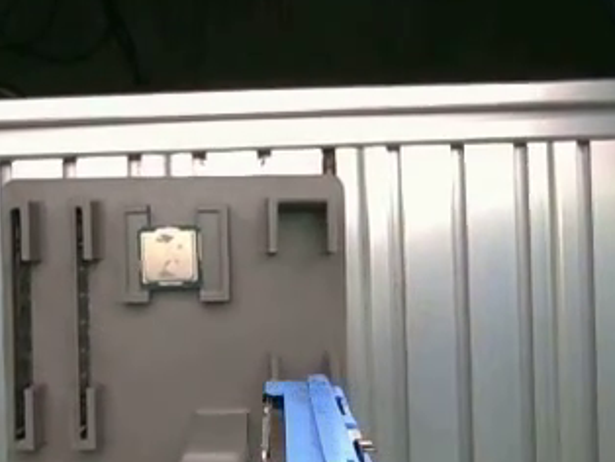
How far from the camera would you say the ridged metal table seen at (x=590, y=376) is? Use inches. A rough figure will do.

around 19 in

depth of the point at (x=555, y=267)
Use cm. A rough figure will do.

around 49 cm

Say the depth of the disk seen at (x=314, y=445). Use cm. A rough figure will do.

around 18 cm

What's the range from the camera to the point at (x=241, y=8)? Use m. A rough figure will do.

around 1.33 m

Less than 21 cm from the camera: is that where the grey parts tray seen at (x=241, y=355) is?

nope

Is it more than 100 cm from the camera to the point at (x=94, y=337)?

nope

